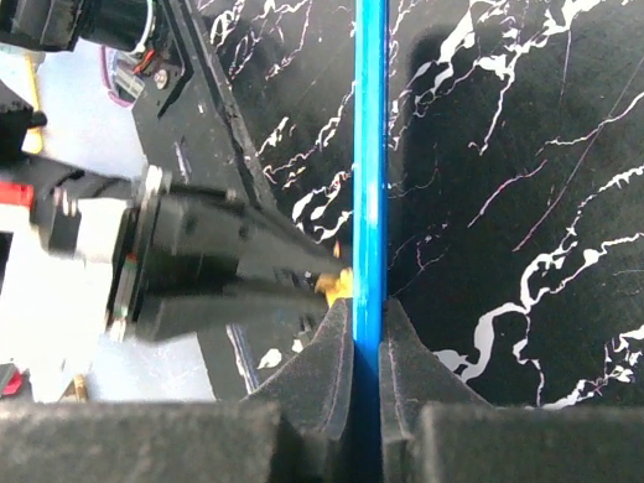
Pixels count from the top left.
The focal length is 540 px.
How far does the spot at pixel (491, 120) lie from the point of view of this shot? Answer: Approx. 0.28 metres
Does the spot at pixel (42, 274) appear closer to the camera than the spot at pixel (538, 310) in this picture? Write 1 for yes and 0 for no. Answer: 1
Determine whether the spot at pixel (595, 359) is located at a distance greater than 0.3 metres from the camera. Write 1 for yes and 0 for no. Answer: 0
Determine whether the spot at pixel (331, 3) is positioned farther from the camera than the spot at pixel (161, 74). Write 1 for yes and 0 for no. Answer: 0
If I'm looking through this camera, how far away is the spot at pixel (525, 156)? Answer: Approx. 0.26 metres
